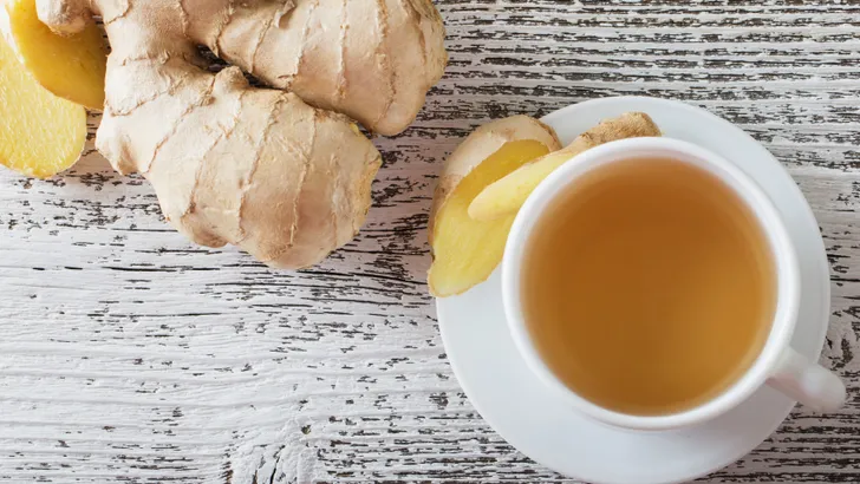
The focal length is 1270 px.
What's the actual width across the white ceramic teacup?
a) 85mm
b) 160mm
a)

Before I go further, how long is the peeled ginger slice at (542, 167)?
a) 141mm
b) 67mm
b)

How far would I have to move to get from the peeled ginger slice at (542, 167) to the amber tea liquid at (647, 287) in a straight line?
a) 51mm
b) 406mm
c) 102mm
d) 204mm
a)

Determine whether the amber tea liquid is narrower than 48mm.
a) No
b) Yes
a)

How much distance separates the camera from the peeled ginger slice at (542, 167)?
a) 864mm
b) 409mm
b)

